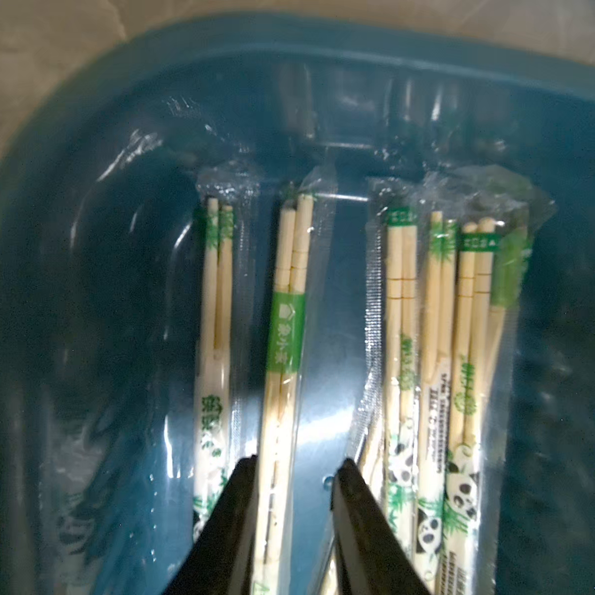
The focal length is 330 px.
**Question:** Which ways, and how much each, should the gripper shift so its fingertips land on the paired disposable chopsticks seen at (286, 330)? Roughly is fine.
**Answer:** The displacement from the fingertips to the paired disposable chopsticks seen at (286, 330) in the end-effector frame is 0 cm to the left, 2 cm up and 4 cm forward.

